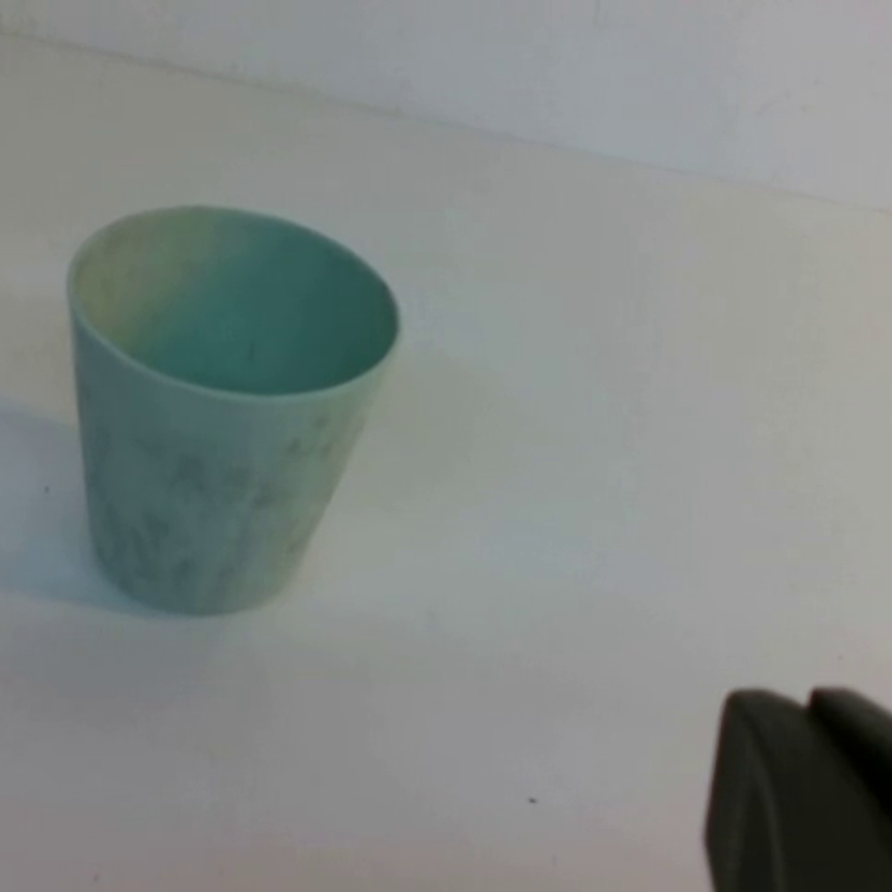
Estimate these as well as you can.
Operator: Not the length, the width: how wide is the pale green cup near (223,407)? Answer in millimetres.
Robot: 71 millimetres
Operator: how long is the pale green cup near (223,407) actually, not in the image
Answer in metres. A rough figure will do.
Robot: 0.11 metres
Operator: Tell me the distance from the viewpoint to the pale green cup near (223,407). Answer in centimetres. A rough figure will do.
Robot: 24 centimetres
